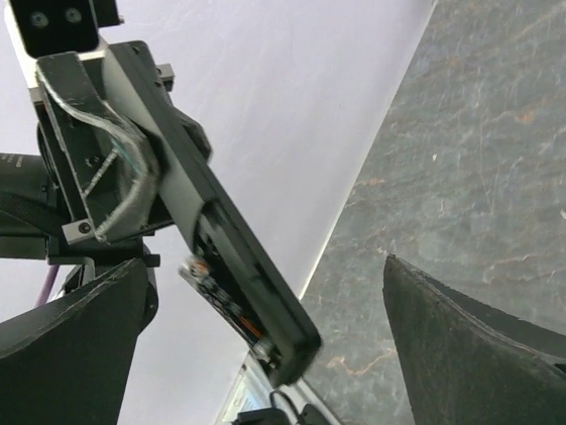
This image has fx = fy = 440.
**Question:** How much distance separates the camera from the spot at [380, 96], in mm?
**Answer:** 827 millimeters

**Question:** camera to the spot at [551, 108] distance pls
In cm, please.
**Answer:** 49.5 centimeters

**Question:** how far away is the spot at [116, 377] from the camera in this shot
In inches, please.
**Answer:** 4.7 inches

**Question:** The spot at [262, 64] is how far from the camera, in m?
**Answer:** 0.718 meters

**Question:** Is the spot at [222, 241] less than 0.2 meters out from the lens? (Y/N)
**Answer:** Y

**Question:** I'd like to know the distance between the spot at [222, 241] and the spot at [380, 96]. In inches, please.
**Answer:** 29.7 inches

